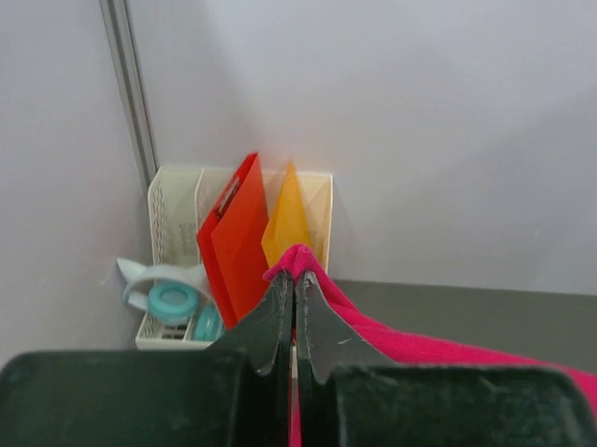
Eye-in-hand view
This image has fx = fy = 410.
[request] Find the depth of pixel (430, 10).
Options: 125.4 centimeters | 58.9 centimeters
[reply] 58.9 centimeters
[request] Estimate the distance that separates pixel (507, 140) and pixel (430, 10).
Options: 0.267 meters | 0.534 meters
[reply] 0.267 meters
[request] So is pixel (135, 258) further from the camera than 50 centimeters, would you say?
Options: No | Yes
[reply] Yes
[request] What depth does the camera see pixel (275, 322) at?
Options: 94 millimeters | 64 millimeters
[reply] 94 millimeters
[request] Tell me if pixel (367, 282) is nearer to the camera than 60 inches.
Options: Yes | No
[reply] Yes
